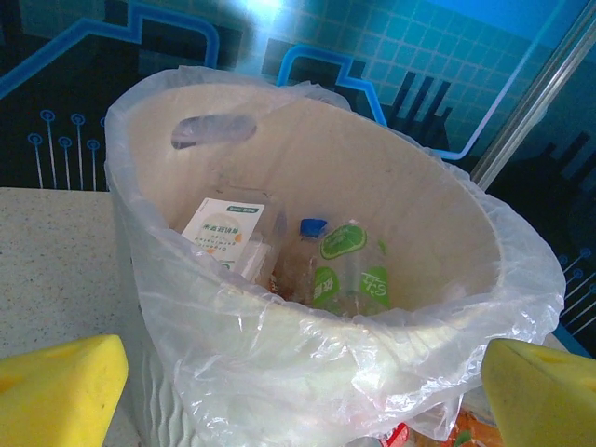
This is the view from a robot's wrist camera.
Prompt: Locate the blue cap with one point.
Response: (314, 226)

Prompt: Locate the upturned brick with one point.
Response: no upturned brick in view

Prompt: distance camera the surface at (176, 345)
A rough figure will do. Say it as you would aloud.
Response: six inches

